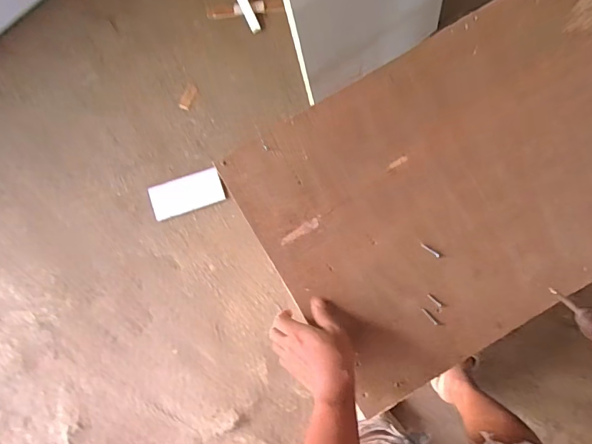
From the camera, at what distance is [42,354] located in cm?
129.3

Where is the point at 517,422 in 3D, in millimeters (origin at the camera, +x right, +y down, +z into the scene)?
(452, 408, 854)

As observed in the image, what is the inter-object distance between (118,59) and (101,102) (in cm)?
15.4

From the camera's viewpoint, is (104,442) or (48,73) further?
(48,73)

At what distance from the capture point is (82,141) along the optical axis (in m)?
1.311

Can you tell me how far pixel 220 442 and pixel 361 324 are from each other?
0.804 metres

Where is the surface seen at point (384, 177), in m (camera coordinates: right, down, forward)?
(0.143, -0.072, 0.682)

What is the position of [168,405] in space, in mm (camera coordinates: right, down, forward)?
(-377, 545, 1256)

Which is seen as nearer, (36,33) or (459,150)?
(459,150)

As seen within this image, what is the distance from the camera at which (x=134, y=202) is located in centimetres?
130.9

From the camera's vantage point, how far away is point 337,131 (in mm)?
686

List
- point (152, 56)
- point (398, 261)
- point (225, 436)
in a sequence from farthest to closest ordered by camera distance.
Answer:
point (152, 56), point (225, 436), point (398, 261)

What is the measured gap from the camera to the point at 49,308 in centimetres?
127.9

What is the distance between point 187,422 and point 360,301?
0.853 meters

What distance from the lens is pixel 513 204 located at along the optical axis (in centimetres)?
67.4

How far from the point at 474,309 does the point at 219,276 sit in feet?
2.577

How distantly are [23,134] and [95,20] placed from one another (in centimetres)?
44.0

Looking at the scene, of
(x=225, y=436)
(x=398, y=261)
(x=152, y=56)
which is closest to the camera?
(x=398, y=261)

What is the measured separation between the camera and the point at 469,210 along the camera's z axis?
2.221 feet

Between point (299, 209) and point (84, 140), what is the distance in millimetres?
938

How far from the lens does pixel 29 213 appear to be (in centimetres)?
131.0

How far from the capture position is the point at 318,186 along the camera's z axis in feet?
2.240

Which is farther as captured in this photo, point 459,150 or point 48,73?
point 48,73
